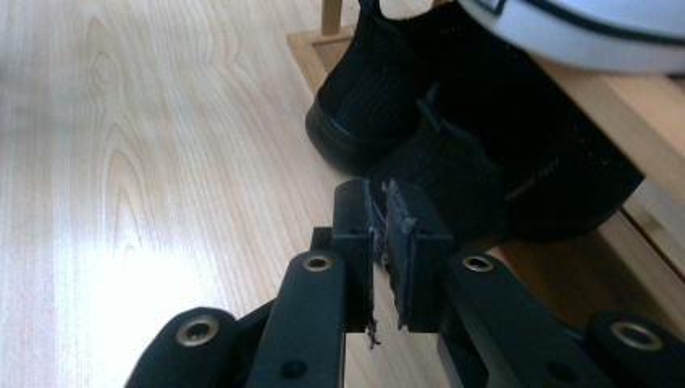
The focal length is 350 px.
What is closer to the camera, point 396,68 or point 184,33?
point 396,68

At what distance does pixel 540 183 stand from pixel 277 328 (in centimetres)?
23.2

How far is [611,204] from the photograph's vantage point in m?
0.256

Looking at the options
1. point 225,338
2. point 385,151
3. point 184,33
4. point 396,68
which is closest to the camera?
point 225,338

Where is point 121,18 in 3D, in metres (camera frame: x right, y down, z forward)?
(-0.232, -0.184, 0.367)

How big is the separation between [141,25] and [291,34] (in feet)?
0.518

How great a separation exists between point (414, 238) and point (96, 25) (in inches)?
16.84

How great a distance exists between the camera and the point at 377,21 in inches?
7.87

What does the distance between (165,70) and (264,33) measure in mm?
111

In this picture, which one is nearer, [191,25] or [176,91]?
[176,91]

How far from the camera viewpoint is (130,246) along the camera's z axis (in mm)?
246

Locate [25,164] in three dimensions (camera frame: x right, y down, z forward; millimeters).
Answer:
(-245, -23, 269)

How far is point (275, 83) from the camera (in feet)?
1.124

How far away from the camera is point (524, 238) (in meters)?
0.271

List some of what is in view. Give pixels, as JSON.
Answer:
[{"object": "black shoe", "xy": [485, 177]}]

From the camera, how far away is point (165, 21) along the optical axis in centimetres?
37.2

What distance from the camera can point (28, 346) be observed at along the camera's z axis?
0.685 feet

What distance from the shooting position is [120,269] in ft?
0.778
